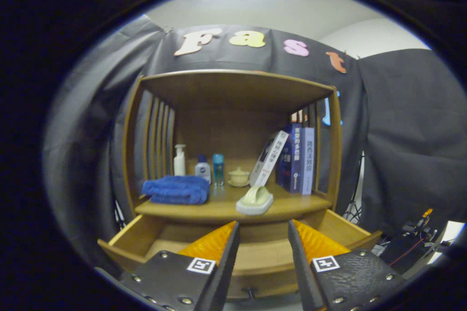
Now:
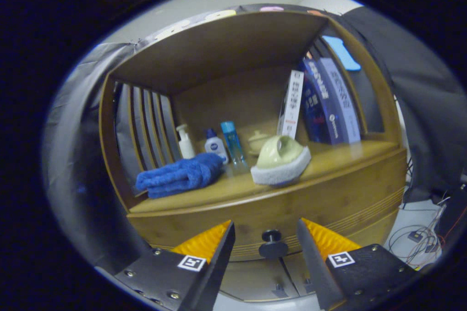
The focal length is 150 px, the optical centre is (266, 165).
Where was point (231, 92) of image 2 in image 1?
[228, 127]
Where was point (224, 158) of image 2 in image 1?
[208, 181]
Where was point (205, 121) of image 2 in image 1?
[198, 144]
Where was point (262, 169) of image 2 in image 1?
[243, 205]
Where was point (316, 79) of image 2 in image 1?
[295, 143]
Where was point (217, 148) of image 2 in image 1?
[204, 171]
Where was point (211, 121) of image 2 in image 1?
[204, 146]
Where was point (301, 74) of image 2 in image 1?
[286, 135]
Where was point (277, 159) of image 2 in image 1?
[253, 201]
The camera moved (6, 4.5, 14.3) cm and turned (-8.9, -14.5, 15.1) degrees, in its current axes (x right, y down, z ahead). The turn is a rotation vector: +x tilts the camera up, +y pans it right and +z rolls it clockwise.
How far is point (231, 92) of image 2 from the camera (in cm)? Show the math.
Same point in image 1: (228, 127)
Lens distortion: too large to triangulate
Estimated depth ≈ 47.0 cm
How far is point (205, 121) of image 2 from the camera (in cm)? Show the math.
Same point in image 1: (198, 144)
Lens distortion: too large to triangulate
Estimated depth ≈ 48.7 cm
